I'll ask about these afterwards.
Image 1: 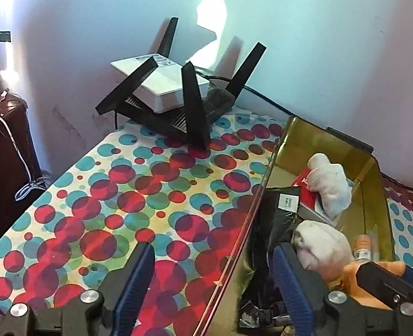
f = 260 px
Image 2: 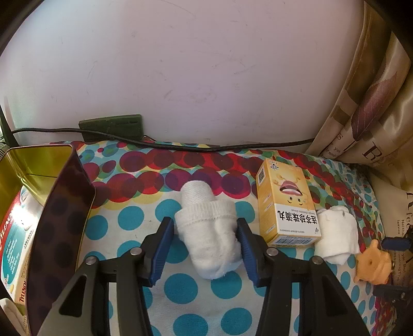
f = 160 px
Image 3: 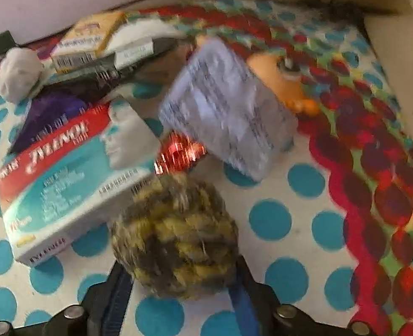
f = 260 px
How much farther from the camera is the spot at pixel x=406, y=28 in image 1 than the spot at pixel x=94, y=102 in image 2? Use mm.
113 millimeters
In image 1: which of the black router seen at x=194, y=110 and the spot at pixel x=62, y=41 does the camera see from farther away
The spot at pixel x=62, y=41
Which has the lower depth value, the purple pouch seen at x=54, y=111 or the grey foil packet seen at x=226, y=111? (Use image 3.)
The grey foil packet
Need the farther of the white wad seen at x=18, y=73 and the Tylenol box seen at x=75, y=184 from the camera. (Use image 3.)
The white wad
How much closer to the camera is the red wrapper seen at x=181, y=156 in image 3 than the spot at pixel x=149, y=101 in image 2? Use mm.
51 millimeters
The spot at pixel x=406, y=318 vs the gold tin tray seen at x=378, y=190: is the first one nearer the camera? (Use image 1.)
Yes
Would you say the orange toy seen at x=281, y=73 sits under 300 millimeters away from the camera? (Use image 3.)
Yes
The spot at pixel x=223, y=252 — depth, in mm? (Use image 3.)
87 millimeters
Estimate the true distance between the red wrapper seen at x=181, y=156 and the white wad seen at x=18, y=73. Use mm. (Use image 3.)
189 millimeters
